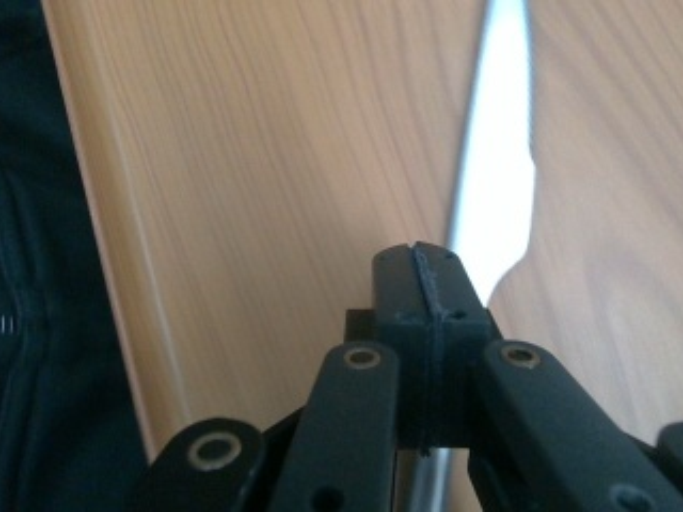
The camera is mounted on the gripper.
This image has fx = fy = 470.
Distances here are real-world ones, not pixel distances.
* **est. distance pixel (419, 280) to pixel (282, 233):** 6.8 cm.
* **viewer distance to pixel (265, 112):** 15.4 cm.
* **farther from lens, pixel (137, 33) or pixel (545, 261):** Pixel (137, 33).
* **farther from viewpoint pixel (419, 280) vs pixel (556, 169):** Pixel (556, 169).
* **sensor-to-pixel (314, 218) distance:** 14.6 cm.
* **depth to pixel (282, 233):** 14.8 cm.
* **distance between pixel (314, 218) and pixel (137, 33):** 9.5 cm.
